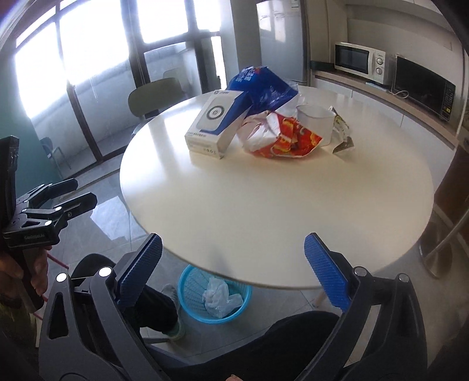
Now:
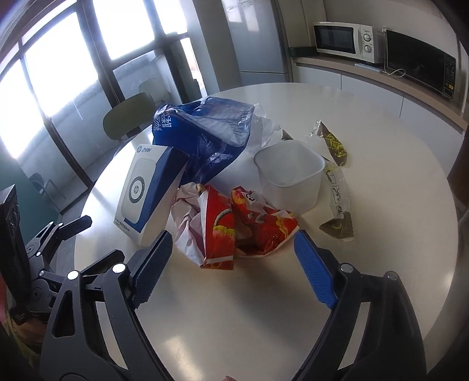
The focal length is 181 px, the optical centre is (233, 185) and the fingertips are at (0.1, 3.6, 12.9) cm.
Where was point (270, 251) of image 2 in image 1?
[305, 154]
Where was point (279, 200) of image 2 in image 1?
[311, 127]
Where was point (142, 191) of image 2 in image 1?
[221, 113]
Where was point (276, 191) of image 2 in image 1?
[309, 121]
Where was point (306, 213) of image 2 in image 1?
[324, 146]
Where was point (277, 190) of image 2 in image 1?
[310, 121]
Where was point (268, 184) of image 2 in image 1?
[305, 117]
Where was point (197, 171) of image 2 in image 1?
[260, 109]
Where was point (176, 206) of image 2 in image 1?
[242, 128]
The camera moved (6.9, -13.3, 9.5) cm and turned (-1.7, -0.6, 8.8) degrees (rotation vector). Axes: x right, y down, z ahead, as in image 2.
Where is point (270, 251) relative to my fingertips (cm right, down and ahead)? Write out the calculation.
Match in image 1: (305, 154)
Lens distortion: too large to triangulate
Estimated depth ≈ 15.6 cm
Right of the camera ≈ 3.4 cm
Down from the camera ≈ 6.0 cm
Offset = (right, down, depth) − fingertips = (3.4, 6.0, 15.6) − (0.1, 3.6, 12.9) = (3.3, 2.4, 2.7) cm
If I closed now, would that point be between the fingertips? no
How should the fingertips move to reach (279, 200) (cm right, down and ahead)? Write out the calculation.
Match in image 1: (311, 127)
Lens distortion: too large to triangulate
Estimated depth ≈ 16.8 cm
Right of the camera = (x − centre x) × depth ÷ focal length = (279 − 233) × 16.8 ÷ 181 = 4.3 cm
Down from the camera = (y − centre y) × depth ÷ focal length = (200 − 185) × 16.8 ÷ 181 = 1.4 cm
Offset = (right, down, depth) − fingertips = (4.3, 1.4, 16.8) − (0.1, 3.6, 12.9) = (4.2, -2.2, 3.9) cm
If I closed now, would that point be between the fingertips? no
